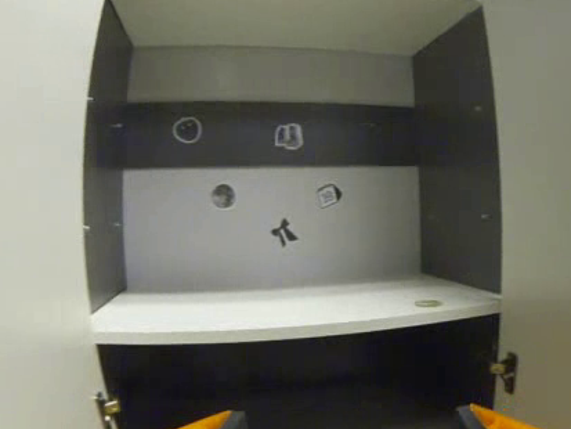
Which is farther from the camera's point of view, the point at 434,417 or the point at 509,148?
the point at 434,417

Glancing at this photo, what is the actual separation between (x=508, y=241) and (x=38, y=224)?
47.9 cm

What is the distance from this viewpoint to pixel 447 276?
0.66 metres

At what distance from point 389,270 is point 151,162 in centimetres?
45.0

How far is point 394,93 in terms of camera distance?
2.418 ft

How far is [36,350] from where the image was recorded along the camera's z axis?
10.78 inches

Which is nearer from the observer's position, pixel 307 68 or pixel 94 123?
pixel 94 123

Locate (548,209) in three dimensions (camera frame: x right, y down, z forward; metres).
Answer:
(0.268, -0.005, 0.397)

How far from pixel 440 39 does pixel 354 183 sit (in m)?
0.31

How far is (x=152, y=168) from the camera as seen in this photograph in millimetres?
687

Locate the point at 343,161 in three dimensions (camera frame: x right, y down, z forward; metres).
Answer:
(0.096, -0.101, 0.725)

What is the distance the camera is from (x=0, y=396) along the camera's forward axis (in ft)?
0.68

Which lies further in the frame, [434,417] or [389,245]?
[389,245]

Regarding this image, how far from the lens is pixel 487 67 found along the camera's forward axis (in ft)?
1.66

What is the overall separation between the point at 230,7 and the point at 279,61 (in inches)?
6.72

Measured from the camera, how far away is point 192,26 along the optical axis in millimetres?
614

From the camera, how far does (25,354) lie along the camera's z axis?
0.26 m
